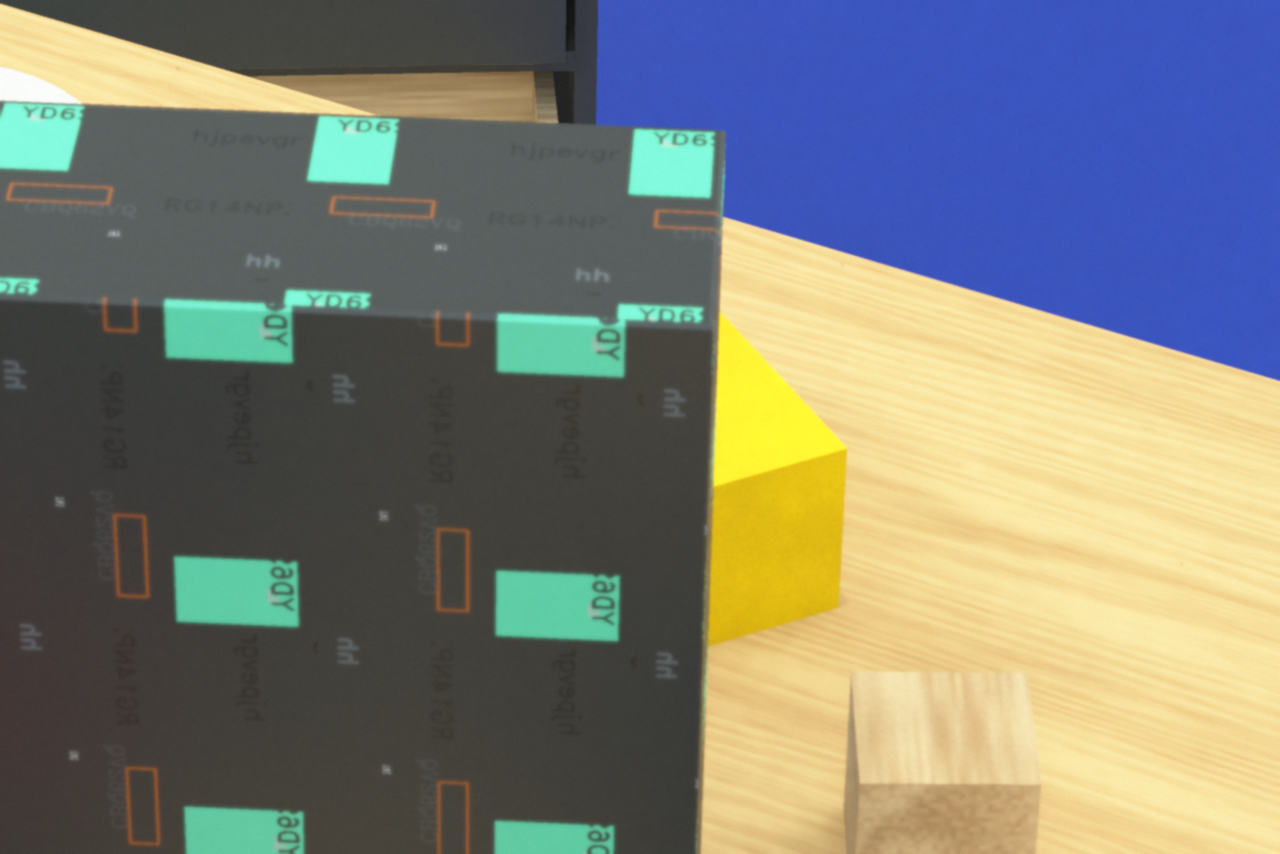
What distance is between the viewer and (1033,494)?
106.8 centimetres

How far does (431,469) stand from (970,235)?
73.06 inches

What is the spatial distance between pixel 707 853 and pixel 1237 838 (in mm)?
102

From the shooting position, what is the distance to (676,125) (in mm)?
2720

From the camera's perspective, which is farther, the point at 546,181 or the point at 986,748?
the point at 986,748

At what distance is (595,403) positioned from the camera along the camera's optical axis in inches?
31.00

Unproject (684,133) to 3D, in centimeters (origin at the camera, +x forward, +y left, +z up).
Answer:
(82.3, -0.7, 4.7)

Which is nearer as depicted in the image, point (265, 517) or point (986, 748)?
point (265, 517)

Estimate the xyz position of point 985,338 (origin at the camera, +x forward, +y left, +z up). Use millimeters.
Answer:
(1115, -75, 19)

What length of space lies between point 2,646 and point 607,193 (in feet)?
0.399

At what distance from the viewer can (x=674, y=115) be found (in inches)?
107.42

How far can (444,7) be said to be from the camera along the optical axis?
6.606ft

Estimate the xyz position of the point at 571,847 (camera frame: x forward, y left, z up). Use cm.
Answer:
(83.9, 1.1, -6.9)

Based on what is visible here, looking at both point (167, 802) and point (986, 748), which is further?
point (986, 748)

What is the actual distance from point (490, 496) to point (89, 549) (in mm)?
65

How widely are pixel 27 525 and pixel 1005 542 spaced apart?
30.2cm

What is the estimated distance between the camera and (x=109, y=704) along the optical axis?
0.826 metres

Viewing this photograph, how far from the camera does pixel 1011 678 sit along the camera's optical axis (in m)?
0.962

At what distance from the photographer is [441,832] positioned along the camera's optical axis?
838 mm

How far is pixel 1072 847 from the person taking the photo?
974 mm
